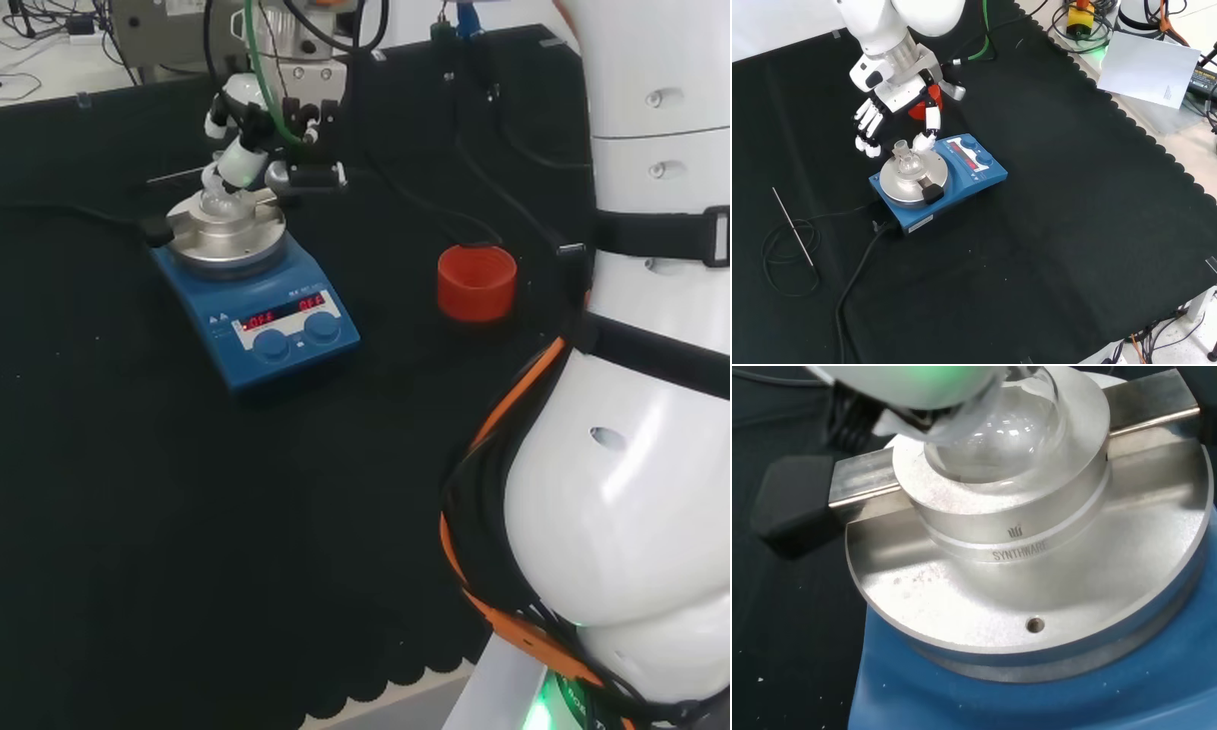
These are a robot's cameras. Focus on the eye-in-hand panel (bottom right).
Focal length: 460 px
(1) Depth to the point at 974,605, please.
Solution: Roughly 0.156 meters.
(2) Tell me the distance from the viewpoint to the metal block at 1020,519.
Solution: Roughly 0.146 meters.
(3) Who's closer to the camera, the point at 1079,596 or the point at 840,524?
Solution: The point at 1079,596.
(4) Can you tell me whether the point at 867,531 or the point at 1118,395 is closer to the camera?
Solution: The point at 1118,395.
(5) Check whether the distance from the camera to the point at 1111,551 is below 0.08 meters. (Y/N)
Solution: N.
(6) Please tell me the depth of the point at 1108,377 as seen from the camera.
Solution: Roughly 0.196 meters.
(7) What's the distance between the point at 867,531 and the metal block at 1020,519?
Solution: Roughly 0.071 meters.
